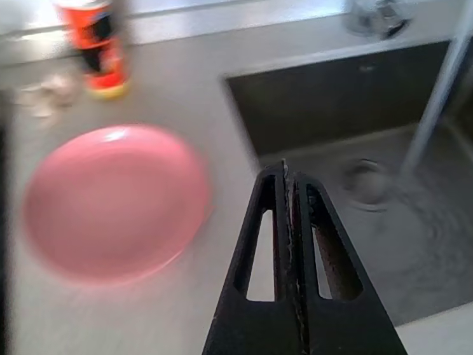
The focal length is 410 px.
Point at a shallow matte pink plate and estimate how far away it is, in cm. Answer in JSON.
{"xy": [119, 194], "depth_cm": 48.9}
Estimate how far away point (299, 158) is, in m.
0.779
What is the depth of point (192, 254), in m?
0.445
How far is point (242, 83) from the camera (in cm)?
62.2
